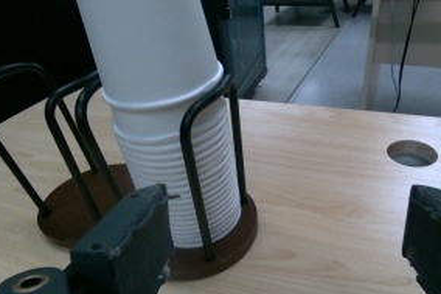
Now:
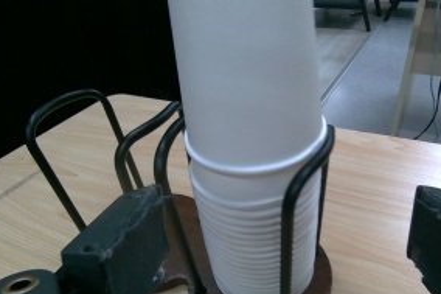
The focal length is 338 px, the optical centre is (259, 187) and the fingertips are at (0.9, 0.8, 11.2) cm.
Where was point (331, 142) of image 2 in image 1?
[224, 85]
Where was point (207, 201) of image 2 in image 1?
[124, 141]
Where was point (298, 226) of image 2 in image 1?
[205, 160]
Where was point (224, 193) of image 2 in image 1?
[134, 131]
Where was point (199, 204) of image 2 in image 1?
[121, 148]
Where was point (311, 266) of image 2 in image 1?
[235, 209]
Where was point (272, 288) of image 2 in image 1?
[195, 225]
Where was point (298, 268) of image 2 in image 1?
[216, 206]
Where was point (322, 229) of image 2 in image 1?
[251, 180]
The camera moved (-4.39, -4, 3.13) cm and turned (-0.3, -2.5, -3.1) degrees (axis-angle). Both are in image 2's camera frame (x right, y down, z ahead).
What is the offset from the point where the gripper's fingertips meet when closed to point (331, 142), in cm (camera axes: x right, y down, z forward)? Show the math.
In image 1: (224, 85)
Lens distortion: small
With the camera's turn undone = (224, 85) rotated by (0.3, 2.5, 3.1) degrees = (244, 82)
Disparity in x = 244 - 331 = -87 px
Pixels from centre = 244 - 259 = -15 px
Depth = (focal length * move right - pixels from centre * move ahead) / disparity = (338 * (-4.39) - (-15) * 3.13) / (-87) = (-1483.82 - (-46.95)) / (-87) = -1436.87 / (-87) = 16.5 cm
Right of the camera = (x - centre x) * depth / focal length = (331 - 259) * 16.5 / 338 = 3.5 cm
Down from the camera = (y - centre y) * depth / focal length = (142 - 187) * 16.5 / 338 = -2.2 cm
Offset = (right, down, depth) - fingertips = (3.5, -2.2, 16.5) - (0.9, 0.8, 11.2) = (2.6, -3.0, 5.3) cm
Between the fingers? no
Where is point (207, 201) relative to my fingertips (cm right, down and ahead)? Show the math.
In image 1: (124, 141)
Lens distortion: small
With the camera's turn undone = (124, 141) rotated by (0.3, 2.5, 3.1) degrees = (143, 133)
Disparity in y = 133 - 201 = -68 px
Pixels from centre = 133 - 187 = -54 px
Depth = (focal length * move down - pixels from centre * move ahead) / disparity = (338 * (-4) - (-54) * 3.13) / (-68) = (-1352 - (-169.02)) / (-68) = -1182.98 / (-68) = 17.4 cm
Right of the camera = (x - centre x) * depth / focal length = (207 - 259) * 17.4 / 338 = -2.7 cm
Down from the camera = (y - centre y) * depth / focal length = (201 - 187) * 17.4 / 338 = 0.7 cm
Offset = (right, down, depth) - fingertips = (-2.7, 0.7, 17.4) - (0.9, 0.8, 11.2) = (-3.6, -0.1, 6.2) cm
Between the fingers? no
